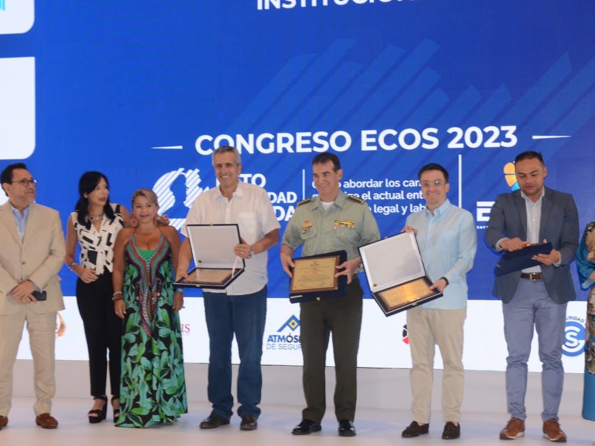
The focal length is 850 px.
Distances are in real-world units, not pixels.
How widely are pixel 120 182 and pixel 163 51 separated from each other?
1066mm

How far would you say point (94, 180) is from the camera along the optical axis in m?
5.58

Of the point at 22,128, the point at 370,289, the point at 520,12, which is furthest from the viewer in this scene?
the point at 22,128

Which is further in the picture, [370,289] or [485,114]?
[485,114]

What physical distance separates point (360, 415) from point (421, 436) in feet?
2.81

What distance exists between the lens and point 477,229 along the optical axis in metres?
5.93

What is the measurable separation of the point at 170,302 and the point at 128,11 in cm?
261

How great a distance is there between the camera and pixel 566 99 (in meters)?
5.72

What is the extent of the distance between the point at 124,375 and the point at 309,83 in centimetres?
248

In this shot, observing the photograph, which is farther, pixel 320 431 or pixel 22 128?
pixel 22 128

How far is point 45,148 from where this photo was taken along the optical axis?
6.96m

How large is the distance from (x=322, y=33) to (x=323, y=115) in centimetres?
60

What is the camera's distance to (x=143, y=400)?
5.29 m

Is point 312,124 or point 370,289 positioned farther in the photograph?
point 312,124

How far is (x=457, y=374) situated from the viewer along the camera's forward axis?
4911 mm

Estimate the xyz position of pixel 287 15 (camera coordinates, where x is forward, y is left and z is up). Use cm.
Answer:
(638, 7, 154)

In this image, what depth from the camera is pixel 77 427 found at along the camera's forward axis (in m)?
5.41

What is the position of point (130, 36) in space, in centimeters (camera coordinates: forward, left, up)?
(674, 129, 144)

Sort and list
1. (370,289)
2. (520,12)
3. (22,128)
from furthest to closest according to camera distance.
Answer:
(22,128) > (520,12) > (370,289)

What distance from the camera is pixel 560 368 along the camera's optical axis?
481cm

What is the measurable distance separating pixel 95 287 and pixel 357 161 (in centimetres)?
202

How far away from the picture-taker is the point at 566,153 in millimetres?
5728

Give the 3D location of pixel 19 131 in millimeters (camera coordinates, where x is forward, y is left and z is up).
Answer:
(7024, 2214, 731)
